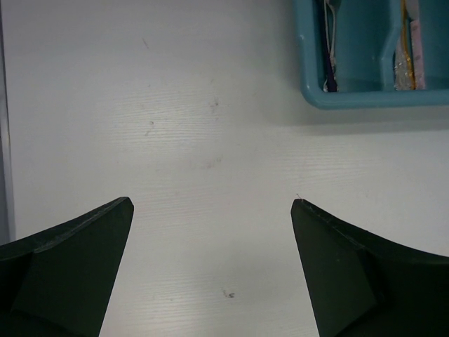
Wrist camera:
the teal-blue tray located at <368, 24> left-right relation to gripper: right
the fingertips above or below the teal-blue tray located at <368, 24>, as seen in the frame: below
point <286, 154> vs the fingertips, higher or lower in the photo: higher
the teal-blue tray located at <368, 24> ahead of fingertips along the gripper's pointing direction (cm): 32.2
